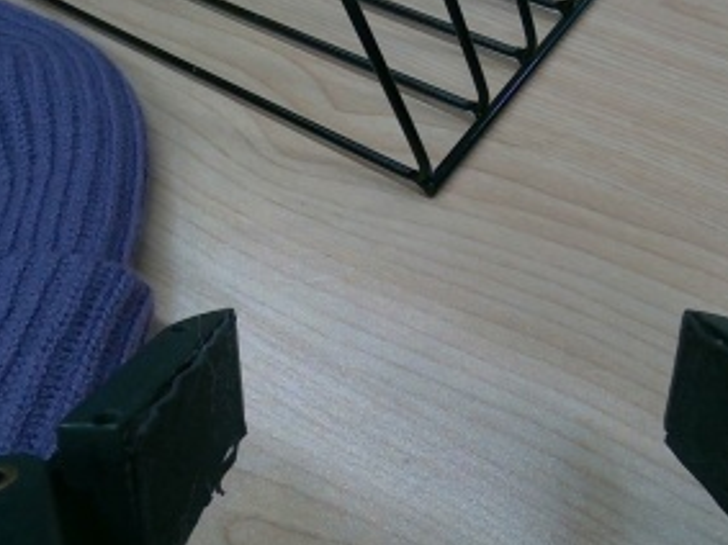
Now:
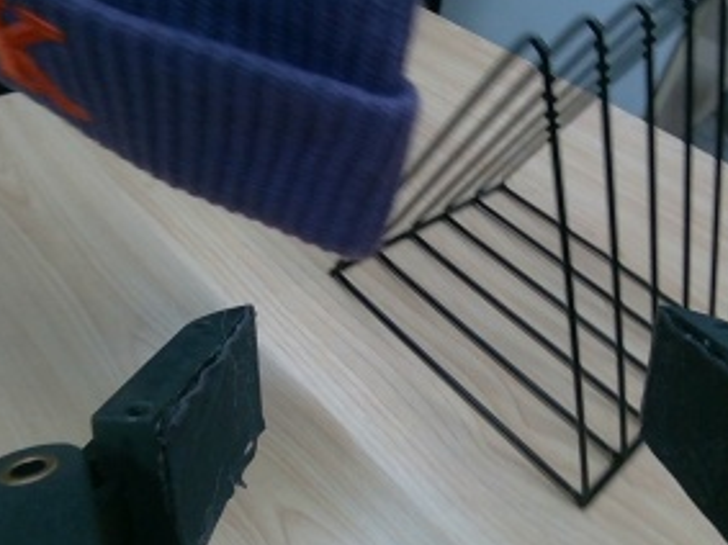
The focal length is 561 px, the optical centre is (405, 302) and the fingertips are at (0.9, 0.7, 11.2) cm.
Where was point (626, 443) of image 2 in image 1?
[487, 100]
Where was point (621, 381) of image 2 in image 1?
[454, 10]
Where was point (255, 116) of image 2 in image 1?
out of view
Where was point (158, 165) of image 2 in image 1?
out of view
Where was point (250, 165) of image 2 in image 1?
out of view
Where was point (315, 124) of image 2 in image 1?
out of view
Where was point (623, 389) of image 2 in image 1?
[462, 19]
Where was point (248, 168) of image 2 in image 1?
out of view
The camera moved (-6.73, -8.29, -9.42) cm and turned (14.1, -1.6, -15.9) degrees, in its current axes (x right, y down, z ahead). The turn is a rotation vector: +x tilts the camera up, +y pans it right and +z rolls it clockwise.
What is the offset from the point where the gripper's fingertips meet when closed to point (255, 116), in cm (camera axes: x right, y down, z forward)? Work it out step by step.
Match in image 1: out of view, so can't triangulate
Depth by eye ≈ 16.2 cm
Right of the camera = (x - centre x) · depth / focal length = (255 - 405) · 16.2 / 561 = -4.3 cm
Down from the camera = (y - centre y) · depth / focal length = (116 - 302) · 16.2 / 561 = -5.4 cm
From the fingertips = (right, down, depth) - fingertips = (-4.3, -5.4, 16.2) - (0.9, 0.7, 11.2) = (-5.2, -6.1, 5.0) cm
Between the fingers? no
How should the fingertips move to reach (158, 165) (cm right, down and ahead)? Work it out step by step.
Match in image 1: out of view, so can't triangulate
Depth by eye ≈ 18.2 cm
Right of the camera = (x - centre x) · depth / focal length = (158 - 405) · 18.2 / 561 = -8.0 cm
Down from the camera = (y - centre y) · depth / focal length = (165 - 302) · 18.2 / 561 = -4.4 cm
From the fingertips = (right, down, depth) - fingertips = (-8.0, -4.4, 18.2) - (0.9, 0.7, 11.2) = (-8.9, -5.1, 7.0) cm
Between the fingers? no
